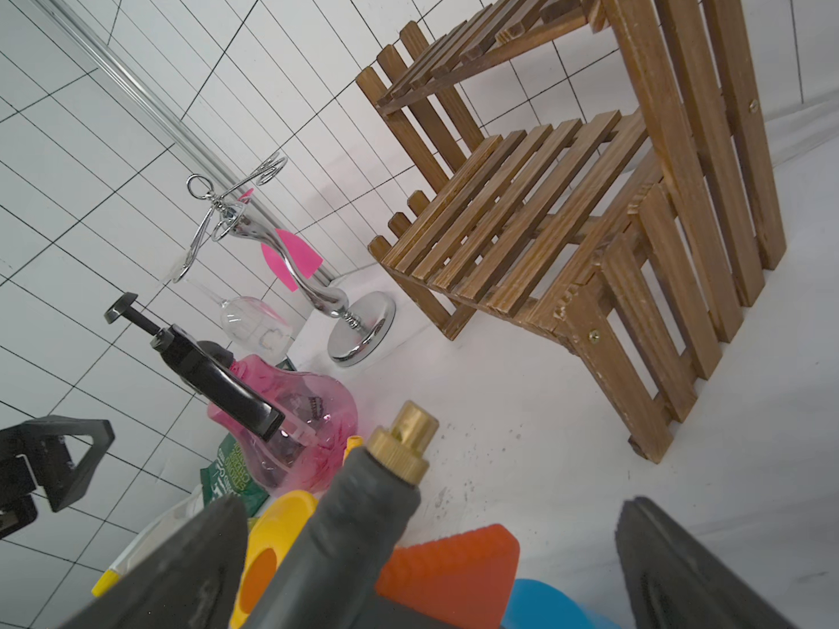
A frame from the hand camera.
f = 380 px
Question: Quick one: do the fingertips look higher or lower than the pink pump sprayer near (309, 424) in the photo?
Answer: Lower.

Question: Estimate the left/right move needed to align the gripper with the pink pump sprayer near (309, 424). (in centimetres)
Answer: Left: 15.8 cm.

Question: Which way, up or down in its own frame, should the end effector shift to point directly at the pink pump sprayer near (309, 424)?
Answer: Down.

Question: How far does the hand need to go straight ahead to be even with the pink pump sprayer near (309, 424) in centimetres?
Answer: 30.0 cm.

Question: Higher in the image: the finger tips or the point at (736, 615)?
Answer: The finger tips.

